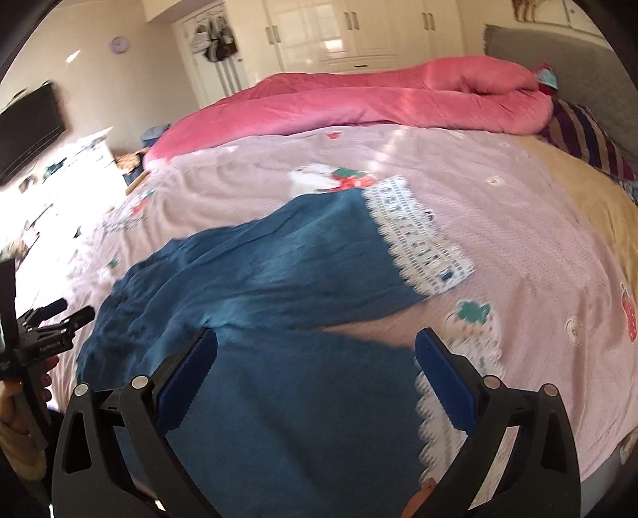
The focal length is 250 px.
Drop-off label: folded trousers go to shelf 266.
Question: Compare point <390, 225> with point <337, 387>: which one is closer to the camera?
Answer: Point <337, 387>.

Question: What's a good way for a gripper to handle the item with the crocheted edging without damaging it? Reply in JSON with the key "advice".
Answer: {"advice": "Pinch the plain fabric gently and avoid snagging or pulling the open lacework."}

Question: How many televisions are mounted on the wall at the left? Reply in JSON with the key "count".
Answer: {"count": 1}

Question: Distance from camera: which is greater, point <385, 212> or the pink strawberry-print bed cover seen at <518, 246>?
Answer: Point <385, 212>.

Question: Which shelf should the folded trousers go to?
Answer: Shelf 266

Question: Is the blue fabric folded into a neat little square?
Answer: No, it is spread out loosely across the bed.

